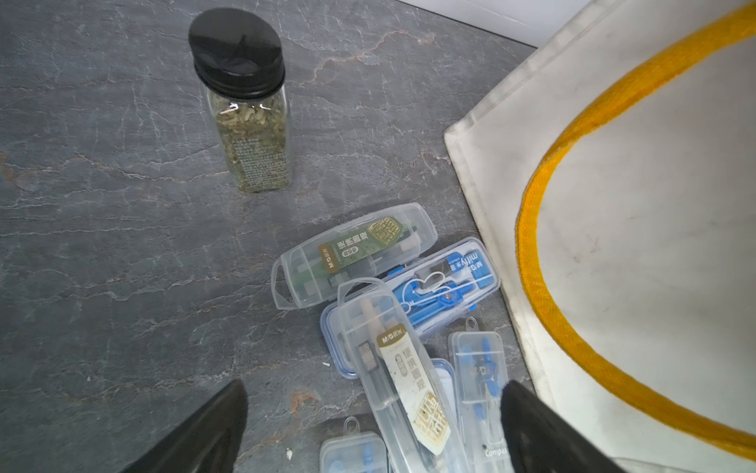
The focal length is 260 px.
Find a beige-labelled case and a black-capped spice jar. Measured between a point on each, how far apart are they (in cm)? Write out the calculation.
Beige-labelled case: at (405, 369), depth ≈ 16.9 cm
Black-capped spice jar: at (249, 136), depth ≈ 15.3 cm
Offset in the image plane ≈ 16.2 cm
Depth offset = 16.9 − 15.3 = 1.6 cm
Straight-line distance = √(offset in the image plane² + depth offset²) = √(16.2² + 1.6²) = 16.3 cm
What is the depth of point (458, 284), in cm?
22.5
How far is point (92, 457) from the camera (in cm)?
14.4
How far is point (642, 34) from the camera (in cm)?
15.5
